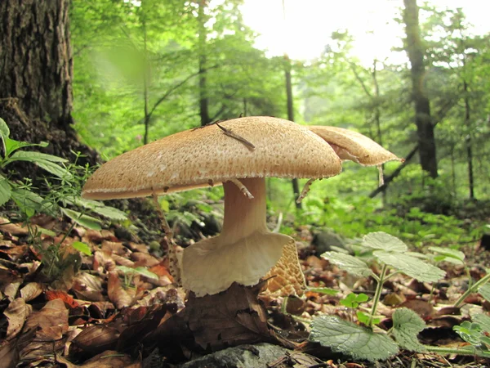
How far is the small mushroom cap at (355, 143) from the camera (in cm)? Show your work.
Endpoints: (308, 128), (402, 160)
Actual span ≈ 5.1 cm
Apparent span = √((402 − 308)² + (160 − 128)²) = 99 px
Focal length ≈ 420 px
Distance = focal length × actual span ÷ apparent span = 420 × 5.1 ÷ 99 = 21.6 cm
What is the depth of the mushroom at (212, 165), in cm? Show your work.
Endpoints: (91, 174), (339, 173)
Actual span ≈ 10.5 cm
Apparent span = √((339 − 91)² + (174 − 173)²) = 248 px
Distance = focal length × actual span ÷ apparent span = 420 × 10.5 ÷ 248 = 17.8 cm
